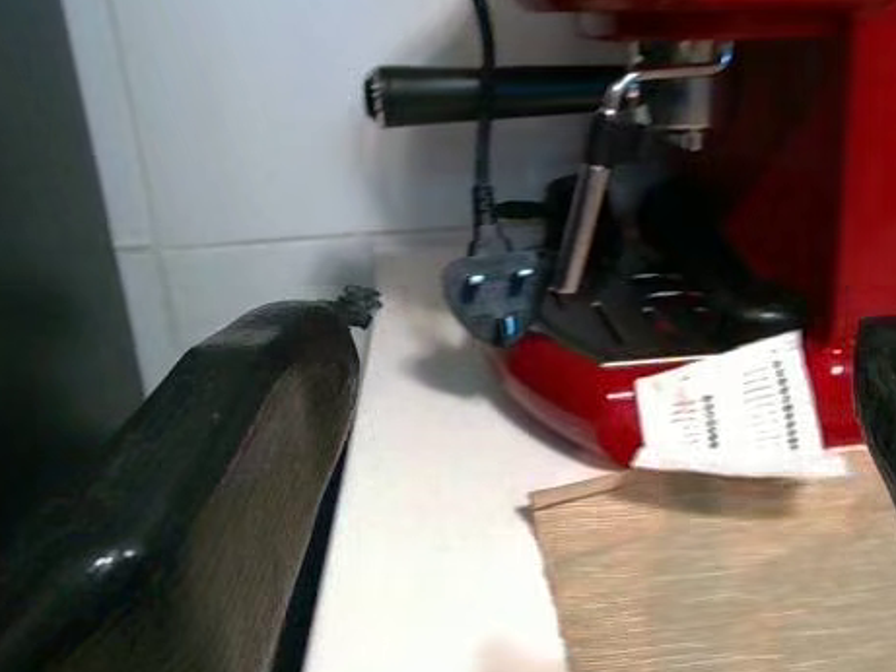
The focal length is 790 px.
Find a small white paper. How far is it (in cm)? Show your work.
Position in the image: (735, 410)
Opposite edges: (638, 404), (813, 404)
Size in the image = 813 − 638 = 175 px
Real size ≈ 7.0 cm
Distance from the camera = focal length × real size ÷ size in the image = 790 × 7.0 ÷ 175 = 31.6 cm
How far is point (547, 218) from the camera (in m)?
0.48
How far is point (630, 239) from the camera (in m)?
0.46
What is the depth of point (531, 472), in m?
0.32
